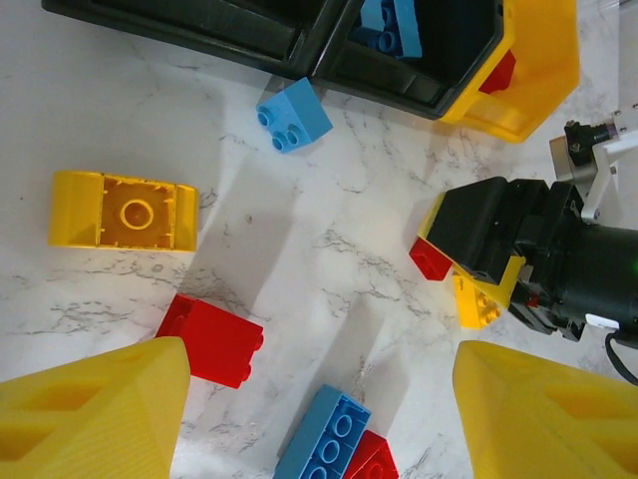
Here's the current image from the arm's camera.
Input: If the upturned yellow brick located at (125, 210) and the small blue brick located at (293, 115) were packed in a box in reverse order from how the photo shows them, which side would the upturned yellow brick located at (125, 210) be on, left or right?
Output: Right
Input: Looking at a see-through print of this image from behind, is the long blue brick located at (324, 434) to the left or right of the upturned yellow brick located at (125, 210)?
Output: Left
